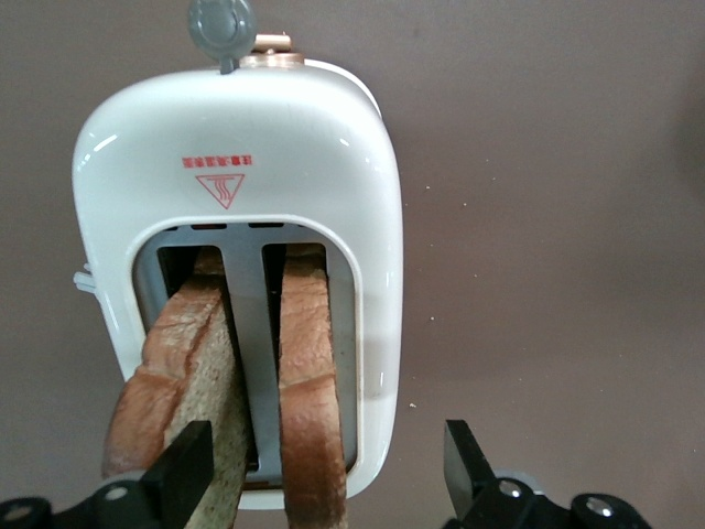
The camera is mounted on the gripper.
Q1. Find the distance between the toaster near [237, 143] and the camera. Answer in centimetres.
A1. Maybe 14.6 centimetres.

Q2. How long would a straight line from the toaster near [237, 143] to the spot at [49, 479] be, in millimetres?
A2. Just about 495 millimetres.

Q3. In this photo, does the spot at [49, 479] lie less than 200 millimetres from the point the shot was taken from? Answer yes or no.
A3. No.

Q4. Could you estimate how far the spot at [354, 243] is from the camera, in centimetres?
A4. 16.4 centimetres from the camera.

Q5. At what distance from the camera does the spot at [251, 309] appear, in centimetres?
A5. 18.2 centimetres, roughly.

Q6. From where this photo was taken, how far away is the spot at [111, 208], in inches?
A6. The spot at [111, 208] sits about 6.1 inches away.

